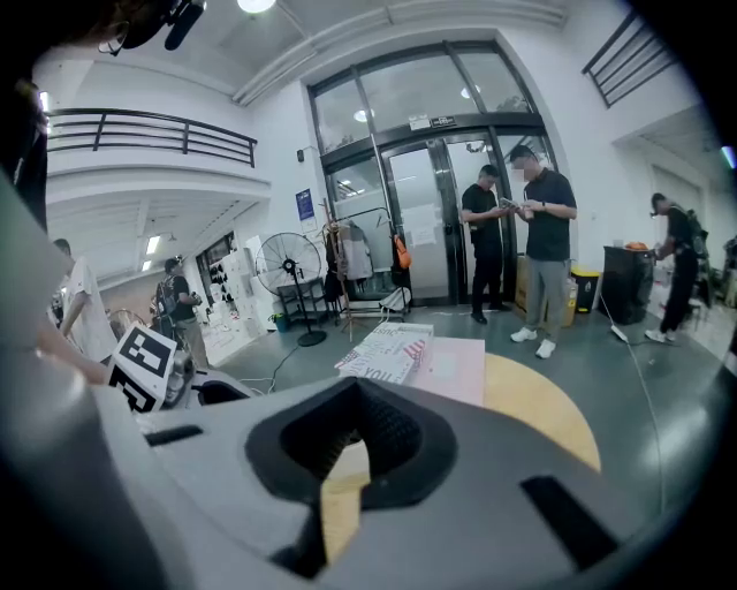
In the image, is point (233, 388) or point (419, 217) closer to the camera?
point (233, 388)

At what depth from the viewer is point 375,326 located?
2.202 meters

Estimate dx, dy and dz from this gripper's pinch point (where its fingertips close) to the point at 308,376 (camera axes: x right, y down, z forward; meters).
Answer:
(-0.481, 0.720, 1.406)

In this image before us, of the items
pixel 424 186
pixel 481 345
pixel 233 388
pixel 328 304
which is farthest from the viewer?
pixel 328 304

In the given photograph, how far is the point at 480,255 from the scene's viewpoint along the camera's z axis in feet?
5.498

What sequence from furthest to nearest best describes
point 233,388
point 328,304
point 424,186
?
point 328,304
point 424,186
point 233,388

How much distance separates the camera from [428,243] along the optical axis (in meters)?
2.273

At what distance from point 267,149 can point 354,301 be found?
3.085m

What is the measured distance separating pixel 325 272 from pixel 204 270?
15.283 feet

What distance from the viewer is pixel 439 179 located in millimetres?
1948

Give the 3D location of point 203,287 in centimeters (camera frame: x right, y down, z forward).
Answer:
(-502.0, -21.6, 445.0)

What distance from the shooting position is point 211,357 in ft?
7.393

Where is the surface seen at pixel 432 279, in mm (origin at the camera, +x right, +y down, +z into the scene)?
(1054, -215, 2412)

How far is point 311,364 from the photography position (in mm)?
1685

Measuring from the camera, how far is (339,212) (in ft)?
8.405

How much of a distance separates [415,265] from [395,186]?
1.170 m

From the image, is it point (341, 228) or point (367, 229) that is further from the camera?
point (367, 229)

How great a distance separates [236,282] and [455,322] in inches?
142.98

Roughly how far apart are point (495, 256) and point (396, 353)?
196.1 cm

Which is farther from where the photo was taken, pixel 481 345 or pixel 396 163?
pixel 396 163

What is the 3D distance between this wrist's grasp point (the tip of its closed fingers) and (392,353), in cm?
32.0

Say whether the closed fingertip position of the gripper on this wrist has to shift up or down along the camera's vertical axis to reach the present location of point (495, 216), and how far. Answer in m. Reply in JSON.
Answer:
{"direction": "up", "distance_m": 0.844}

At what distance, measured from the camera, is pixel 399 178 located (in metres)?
2.127

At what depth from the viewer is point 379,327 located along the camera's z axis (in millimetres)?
550

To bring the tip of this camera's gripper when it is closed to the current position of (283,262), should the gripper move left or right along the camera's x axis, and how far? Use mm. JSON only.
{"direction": "left", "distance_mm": 902}

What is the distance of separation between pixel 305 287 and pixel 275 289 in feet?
1.632

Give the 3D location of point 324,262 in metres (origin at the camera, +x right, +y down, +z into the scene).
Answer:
(-0.542, -0.485, 2.572)
